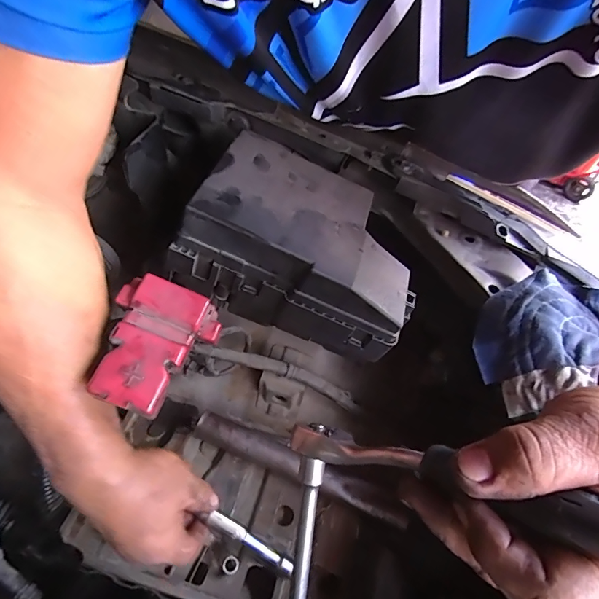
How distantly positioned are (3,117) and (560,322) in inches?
16.54

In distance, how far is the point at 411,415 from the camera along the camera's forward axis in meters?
0.464

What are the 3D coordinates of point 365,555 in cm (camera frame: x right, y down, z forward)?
(6.4, 25.0, 39.6)

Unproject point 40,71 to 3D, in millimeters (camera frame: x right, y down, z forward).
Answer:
(-130, -114, 203)

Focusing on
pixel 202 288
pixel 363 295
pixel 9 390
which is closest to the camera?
pixel 9 390

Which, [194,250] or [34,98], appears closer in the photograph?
[34,98]

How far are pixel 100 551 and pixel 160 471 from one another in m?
0.140

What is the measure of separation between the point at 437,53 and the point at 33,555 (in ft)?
2.091

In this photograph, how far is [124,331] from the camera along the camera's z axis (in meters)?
0.294

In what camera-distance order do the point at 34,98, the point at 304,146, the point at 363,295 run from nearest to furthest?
1. the point at 34,98
2. the point at 363,295
3. the point at 304,146

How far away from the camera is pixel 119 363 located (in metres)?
0.284

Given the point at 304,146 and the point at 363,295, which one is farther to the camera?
the point at 304,146

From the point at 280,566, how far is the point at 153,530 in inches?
5.44

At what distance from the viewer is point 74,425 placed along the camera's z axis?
0.949ft

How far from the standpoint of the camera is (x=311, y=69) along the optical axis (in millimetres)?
252

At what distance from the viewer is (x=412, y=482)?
0.204m

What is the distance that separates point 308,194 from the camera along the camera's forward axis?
0.386 m

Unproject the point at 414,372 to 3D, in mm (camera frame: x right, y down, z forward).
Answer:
(137, 87, 486)

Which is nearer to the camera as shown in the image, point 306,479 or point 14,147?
point 14,147

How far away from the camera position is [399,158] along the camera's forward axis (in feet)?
1.356

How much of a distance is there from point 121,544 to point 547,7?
43.7 cm

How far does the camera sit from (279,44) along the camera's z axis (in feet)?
0.809

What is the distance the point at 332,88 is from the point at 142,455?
1.025 ft
